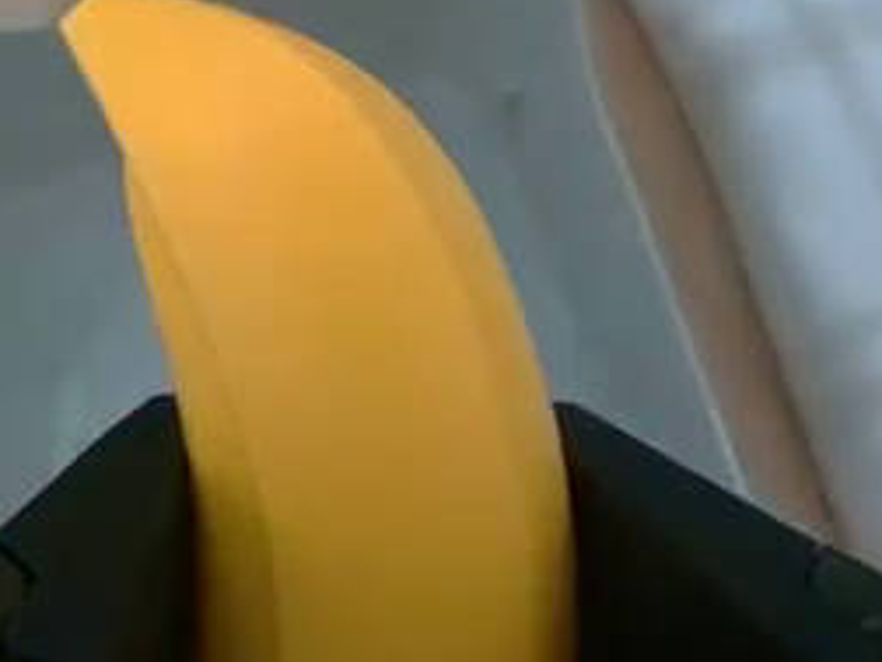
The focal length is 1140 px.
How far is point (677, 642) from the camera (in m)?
0.075
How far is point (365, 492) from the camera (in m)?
0.087
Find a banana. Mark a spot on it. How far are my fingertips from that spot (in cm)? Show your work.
Where the fingertips would meet: pixel (388, 465), depth: about 11.0 cm
Banana: pixel (327, 292), depth: about 9.0 cm
Ahead = object depth - fingertip depth = 9.0 - 11.0 = -2.0 cm
Right of the fingertips: about -0.7 cm
Down from the fingertips: about -1.7 cm
Straight-line distance = sqrt(ahead^2 + right^2 + down^2) = sqrt((-2.0)^2 + (-0.7)^2 + (-1.7)^2) = 2.7 cm
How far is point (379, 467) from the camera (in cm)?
8.8
